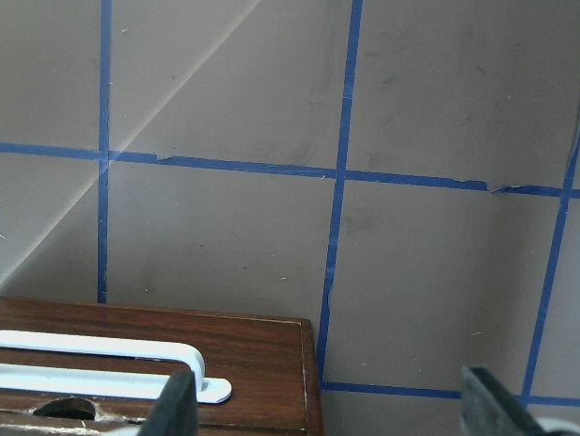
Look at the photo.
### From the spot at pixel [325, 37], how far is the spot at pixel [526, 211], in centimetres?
My estimate is 27.4 cm.

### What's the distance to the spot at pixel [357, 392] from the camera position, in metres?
Maybe 0.488 m.

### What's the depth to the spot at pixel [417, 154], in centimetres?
Depth: 44.1 cm.

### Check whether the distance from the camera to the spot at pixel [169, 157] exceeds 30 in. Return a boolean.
False

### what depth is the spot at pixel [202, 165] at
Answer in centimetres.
Estimated at 44.7 cm.

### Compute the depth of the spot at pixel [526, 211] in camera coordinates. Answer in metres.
0.450 m, roughly.

